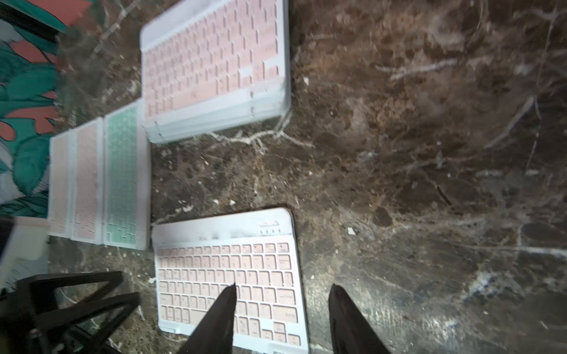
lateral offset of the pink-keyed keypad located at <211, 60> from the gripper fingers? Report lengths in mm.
left: 87
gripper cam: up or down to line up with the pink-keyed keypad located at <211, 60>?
up
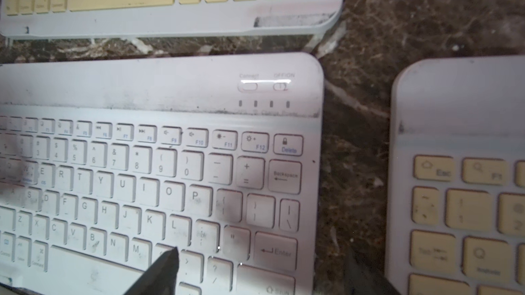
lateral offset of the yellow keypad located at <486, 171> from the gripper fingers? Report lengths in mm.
right: 89
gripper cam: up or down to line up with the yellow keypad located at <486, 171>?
up
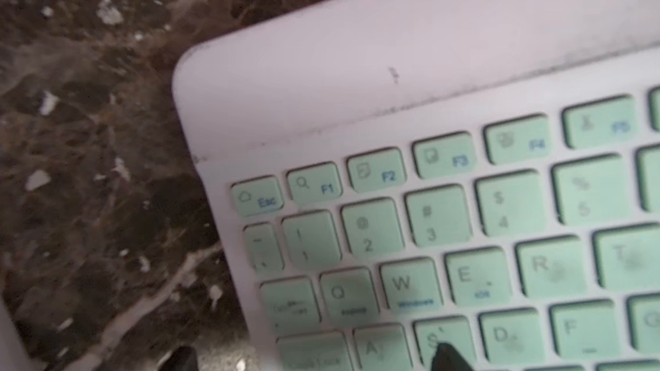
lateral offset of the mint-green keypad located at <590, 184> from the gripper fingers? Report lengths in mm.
right: 66
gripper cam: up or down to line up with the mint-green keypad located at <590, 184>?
up
